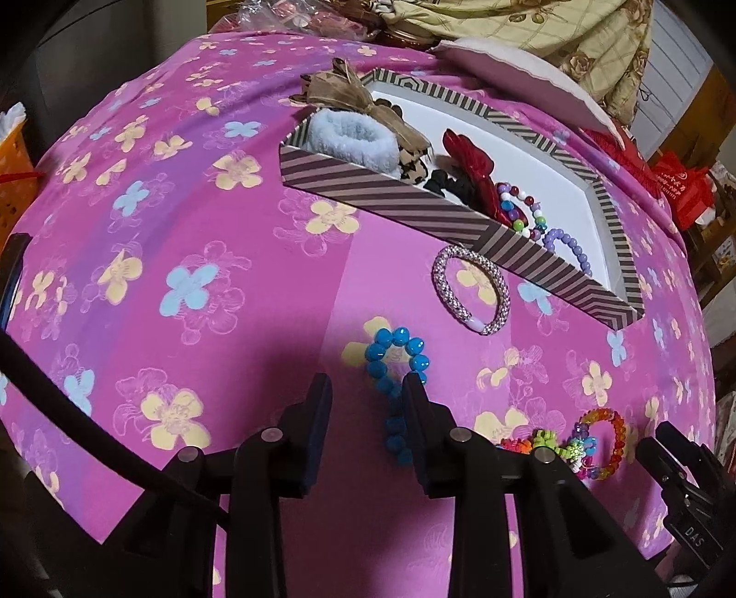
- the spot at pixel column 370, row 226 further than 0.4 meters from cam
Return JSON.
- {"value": false}
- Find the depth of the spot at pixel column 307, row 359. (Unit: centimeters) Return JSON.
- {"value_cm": 14.4}
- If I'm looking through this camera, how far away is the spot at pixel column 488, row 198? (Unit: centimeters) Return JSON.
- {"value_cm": 19.0}
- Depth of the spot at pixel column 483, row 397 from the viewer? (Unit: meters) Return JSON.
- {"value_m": 0.151}
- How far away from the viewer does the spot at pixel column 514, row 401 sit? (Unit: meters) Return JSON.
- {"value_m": 0.153}
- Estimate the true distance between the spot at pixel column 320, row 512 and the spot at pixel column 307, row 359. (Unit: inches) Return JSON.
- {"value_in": 3.2}
